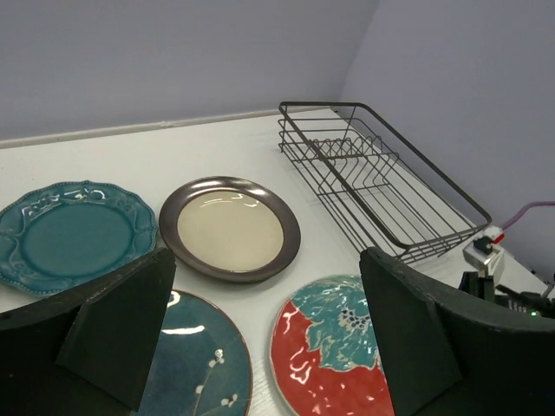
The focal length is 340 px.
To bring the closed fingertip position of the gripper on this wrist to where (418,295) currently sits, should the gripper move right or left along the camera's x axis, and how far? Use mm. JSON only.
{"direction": "right", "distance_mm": 42}

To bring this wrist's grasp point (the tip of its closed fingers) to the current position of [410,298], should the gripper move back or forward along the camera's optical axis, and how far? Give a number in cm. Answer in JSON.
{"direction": "back", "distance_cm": 5.7}

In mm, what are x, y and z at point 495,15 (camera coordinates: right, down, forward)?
(437, -401, 680)

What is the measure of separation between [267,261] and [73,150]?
0.40m

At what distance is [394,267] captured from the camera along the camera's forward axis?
0.367 feet

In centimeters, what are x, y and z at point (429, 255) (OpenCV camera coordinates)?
(28.4, 8.0, 64.2)

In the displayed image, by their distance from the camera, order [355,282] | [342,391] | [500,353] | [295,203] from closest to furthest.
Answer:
[500,353] → [342,391] → [355,282] → [295,203]

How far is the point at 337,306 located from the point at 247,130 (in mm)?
473

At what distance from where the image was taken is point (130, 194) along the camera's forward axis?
0.53m

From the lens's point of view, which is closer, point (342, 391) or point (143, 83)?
point (342, 391)

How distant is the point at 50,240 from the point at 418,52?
2.821 ft

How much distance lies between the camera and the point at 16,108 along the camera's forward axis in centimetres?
56.4

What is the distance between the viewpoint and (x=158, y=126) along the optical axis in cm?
72.5

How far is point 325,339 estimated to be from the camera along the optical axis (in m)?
0.46

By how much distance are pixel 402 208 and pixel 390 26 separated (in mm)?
482

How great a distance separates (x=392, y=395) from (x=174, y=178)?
56.2 centimetres

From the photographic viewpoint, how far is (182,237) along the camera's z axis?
510mm

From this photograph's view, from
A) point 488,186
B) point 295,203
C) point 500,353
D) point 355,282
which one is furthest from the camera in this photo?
point 488,186

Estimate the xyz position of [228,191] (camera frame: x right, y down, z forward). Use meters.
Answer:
(-0.091, -0.038, 0.600)

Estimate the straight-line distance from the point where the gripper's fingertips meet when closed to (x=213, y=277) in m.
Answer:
0.33

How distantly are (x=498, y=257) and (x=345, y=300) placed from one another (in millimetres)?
213

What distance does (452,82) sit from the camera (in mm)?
778

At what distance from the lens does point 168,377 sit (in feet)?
1.23

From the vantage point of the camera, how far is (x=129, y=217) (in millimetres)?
510

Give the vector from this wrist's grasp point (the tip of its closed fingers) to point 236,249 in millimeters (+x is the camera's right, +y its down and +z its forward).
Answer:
(-61, 40, 374)

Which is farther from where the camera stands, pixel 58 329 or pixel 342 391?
pixel 342 391

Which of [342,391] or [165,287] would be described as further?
[342,391]
